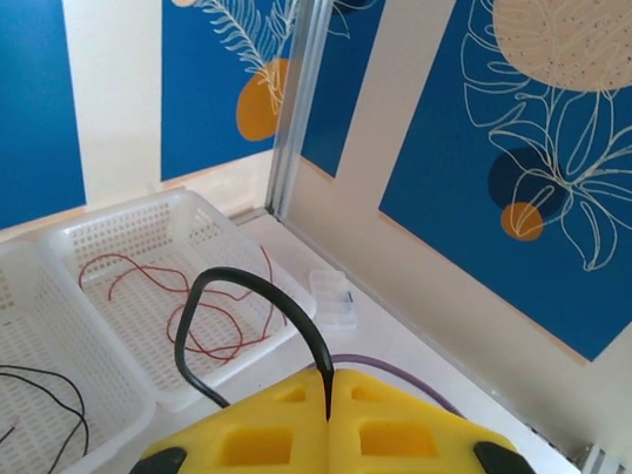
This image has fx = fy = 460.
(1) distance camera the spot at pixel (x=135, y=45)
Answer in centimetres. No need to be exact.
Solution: 60 centimetres
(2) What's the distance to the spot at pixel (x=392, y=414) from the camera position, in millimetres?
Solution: 73 millimetres
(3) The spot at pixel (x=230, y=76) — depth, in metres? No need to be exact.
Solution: 0.75 metres
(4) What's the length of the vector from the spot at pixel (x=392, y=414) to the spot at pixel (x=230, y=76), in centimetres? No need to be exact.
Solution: 75 centimetres
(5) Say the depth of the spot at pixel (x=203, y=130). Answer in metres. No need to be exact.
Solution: 0.78 metres
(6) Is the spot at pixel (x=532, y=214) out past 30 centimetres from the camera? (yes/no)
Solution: yes
